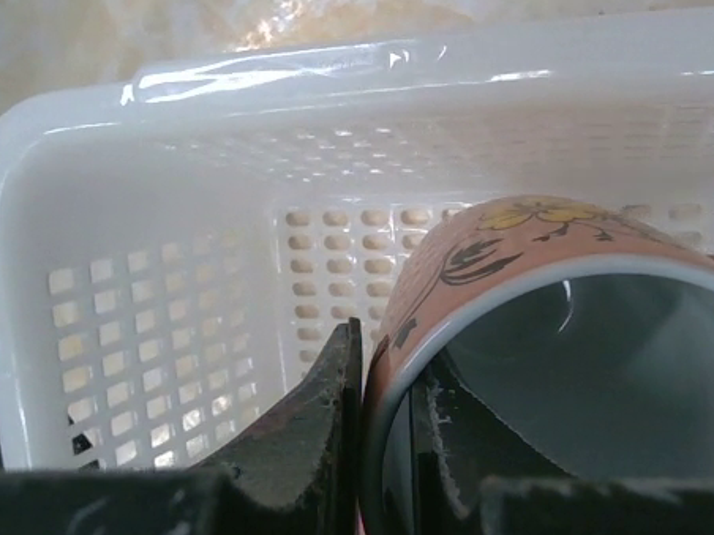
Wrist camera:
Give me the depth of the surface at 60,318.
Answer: Roughly 21.4 cm
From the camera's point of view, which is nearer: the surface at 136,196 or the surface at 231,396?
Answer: The surface at 136,196
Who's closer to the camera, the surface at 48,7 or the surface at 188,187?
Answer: The surface at 188,187
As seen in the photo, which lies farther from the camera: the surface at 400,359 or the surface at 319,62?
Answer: The surface at 319,62
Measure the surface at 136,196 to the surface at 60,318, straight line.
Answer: Roughly 4.3 cm
